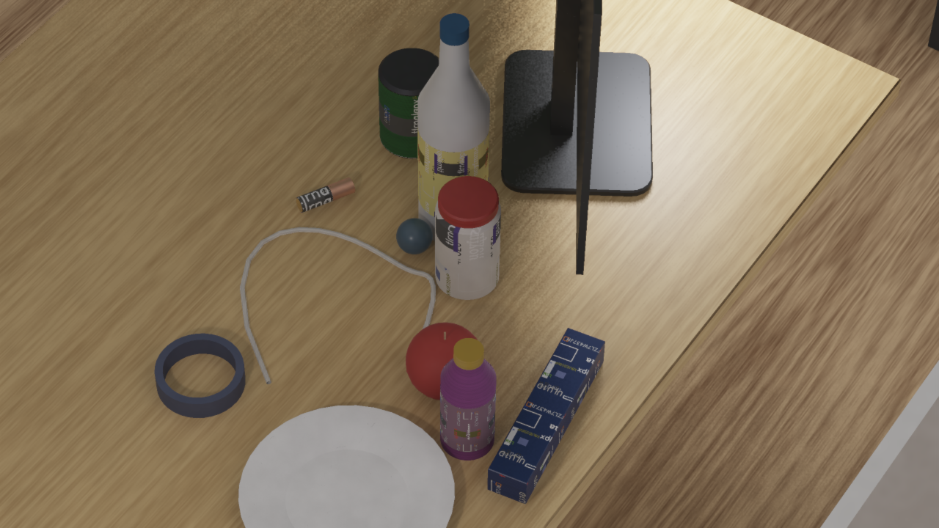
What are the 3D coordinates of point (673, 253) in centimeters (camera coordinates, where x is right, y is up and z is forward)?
(22.3, 1.2, 271.0)

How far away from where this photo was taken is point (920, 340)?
3.607m

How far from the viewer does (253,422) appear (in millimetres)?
2557

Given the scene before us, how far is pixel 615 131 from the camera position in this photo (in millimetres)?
2813

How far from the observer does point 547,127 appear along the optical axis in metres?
2.816

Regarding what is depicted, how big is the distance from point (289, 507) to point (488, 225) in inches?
14.19

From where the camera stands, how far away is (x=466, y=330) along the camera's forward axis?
100.60 inches

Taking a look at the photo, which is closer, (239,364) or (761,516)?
(239,364)

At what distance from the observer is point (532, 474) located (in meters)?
2.477

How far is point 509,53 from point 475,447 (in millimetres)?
586

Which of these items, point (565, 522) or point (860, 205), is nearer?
point (565, 522)

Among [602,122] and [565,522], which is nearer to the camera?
[602,122]

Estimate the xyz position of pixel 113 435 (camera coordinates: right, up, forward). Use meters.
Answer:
(-0.366, -0.176, 2.544)

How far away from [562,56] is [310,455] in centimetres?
53.2

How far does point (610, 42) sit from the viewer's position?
292.0 cm

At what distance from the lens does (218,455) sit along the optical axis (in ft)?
8.297

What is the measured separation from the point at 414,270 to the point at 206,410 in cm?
28.7
